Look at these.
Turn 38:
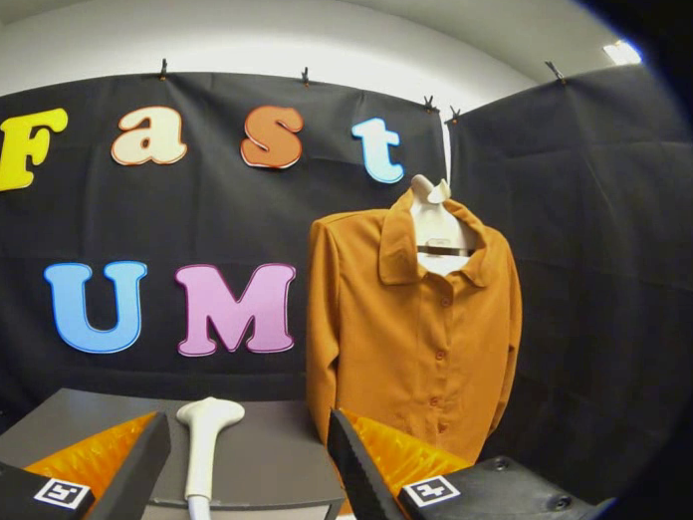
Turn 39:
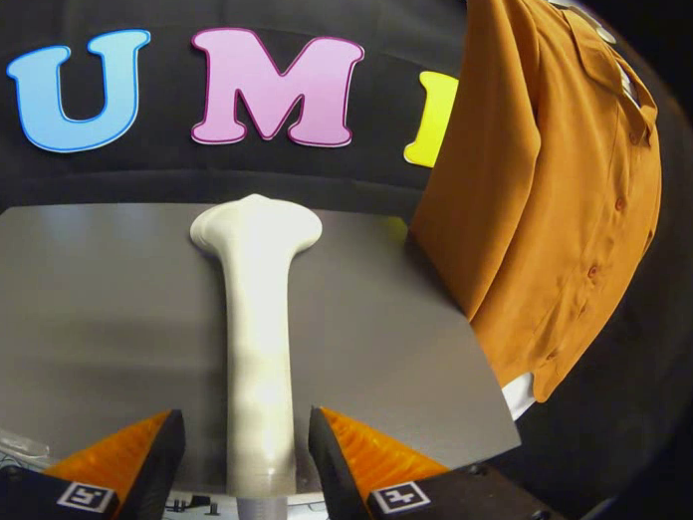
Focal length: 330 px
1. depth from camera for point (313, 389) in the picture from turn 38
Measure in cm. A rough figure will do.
45
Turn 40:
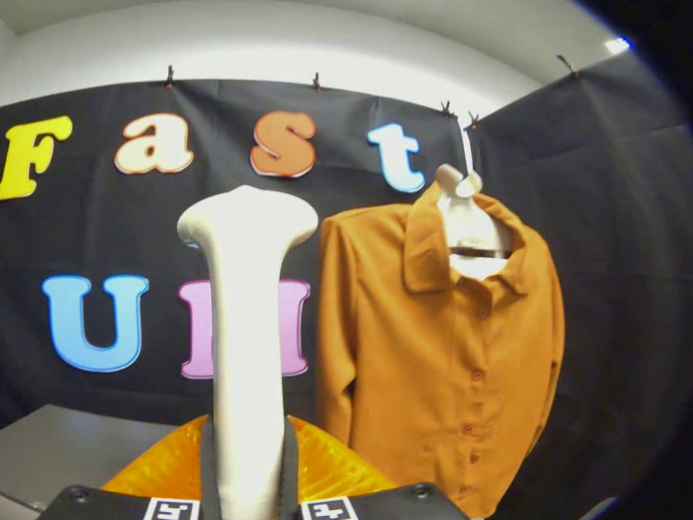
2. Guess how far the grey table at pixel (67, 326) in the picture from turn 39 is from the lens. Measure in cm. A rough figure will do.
16
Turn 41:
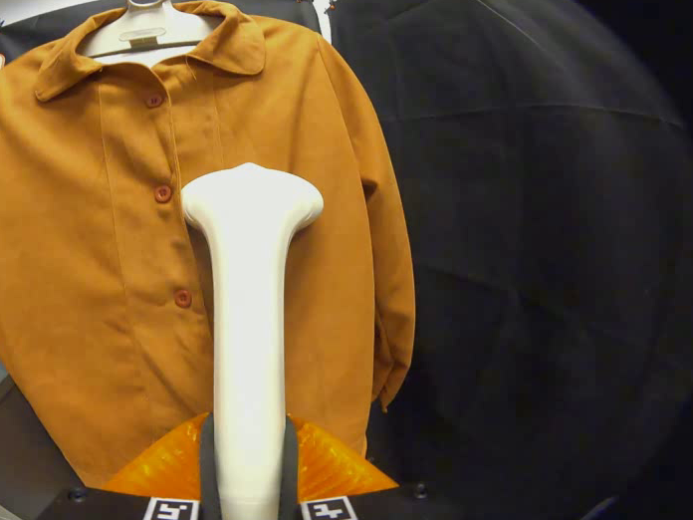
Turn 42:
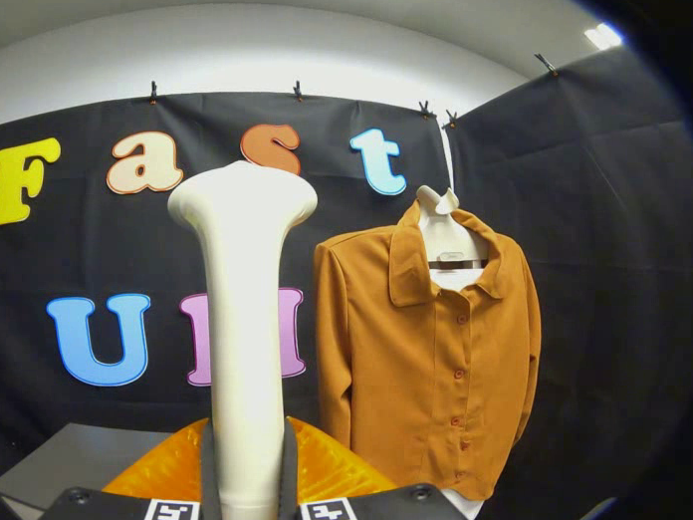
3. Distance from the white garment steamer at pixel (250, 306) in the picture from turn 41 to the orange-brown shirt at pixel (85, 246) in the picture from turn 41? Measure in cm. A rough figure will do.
19
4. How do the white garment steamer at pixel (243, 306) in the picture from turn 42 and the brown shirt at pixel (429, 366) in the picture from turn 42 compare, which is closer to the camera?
white garment steamer
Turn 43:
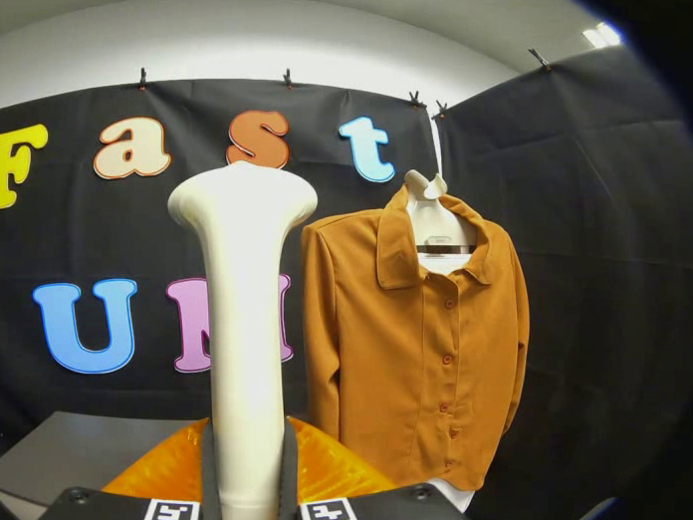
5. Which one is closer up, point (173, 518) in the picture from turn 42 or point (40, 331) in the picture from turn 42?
point (173, 518) in the picture from turn 42
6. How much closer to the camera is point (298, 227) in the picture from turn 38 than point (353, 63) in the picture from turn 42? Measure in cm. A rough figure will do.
21
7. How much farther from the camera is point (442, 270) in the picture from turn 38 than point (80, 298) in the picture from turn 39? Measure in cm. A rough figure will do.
34
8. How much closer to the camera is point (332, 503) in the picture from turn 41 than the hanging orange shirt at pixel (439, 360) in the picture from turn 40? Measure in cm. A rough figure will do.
34
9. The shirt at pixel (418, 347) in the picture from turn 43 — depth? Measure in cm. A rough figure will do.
47
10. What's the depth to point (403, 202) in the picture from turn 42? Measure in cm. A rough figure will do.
119
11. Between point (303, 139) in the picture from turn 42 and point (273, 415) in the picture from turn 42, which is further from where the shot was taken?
point (303, 139) in the picture from turn 42
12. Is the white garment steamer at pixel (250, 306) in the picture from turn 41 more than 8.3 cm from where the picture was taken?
Yep
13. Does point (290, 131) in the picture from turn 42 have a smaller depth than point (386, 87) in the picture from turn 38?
Yep
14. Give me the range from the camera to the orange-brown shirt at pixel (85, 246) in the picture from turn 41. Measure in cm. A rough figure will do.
20
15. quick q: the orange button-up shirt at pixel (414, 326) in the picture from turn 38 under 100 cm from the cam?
Yep
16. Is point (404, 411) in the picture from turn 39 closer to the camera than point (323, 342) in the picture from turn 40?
Yep
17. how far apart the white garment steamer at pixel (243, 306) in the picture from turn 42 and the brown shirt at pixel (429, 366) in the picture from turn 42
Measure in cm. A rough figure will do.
40
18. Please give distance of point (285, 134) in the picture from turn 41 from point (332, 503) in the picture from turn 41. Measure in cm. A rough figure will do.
30
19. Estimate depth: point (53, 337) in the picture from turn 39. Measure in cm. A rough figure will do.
15
